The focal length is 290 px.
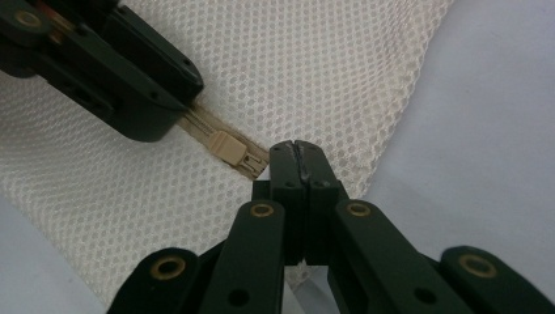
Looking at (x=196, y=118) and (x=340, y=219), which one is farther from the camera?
(x=196, y=118)

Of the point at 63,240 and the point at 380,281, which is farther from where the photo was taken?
the point at 63,240

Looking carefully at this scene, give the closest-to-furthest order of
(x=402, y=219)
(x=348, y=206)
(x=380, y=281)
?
(x=380, y=281)
(x=348, y=206)
(x=402, y=219)

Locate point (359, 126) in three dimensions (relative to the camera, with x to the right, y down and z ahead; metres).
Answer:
(0.029, -0.011, 0.102)

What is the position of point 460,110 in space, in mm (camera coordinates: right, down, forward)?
(74, -19, 114)

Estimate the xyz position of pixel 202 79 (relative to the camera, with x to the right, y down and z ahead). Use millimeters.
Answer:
(-31, -32, 119)

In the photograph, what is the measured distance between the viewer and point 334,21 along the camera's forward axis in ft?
0.43

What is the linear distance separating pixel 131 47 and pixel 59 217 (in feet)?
0.24

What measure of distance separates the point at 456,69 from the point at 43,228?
0.597 ft

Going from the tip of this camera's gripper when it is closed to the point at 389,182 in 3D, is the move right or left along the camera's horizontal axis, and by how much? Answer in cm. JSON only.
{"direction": "right", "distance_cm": 3.3}

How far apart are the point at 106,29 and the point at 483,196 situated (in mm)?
151

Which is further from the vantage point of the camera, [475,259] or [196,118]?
[196,118]

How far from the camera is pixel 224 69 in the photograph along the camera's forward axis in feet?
0.41

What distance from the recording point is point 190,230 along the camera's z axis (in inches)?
3.98

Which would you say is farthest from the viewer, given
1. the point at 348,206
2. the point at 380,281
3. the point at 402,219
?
the point at 402,219

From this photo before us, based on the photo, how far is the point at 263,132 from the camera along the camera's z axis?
0.11 m

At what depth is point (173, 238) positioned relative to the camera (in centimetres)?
10.1

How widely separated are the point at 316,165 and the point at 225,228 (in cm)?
4.0

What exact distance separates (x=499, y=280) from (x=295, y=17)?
0.419ft

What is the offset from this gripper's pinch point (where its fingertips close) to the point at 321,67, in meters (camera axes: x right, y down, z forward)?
(0.010, -0.045, 0.009)

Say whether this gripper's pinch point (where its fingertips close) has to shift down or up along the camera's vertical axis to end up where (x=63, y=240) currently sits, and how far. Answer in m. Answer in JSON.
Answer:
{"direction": "down", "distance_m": 0.025}

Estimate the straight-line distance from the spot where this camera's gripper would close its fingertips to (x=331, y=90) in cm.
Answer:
3.5

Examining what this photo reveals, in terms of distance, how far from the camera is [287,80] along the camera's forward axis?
0.396 feet

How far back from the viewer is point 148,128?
0.11 metres

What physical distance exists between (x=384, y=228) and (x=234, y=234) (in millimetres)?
32

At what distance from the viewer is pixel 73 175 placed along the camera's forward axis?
0.12m

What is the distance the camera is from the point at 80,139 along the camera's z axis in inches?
5.18
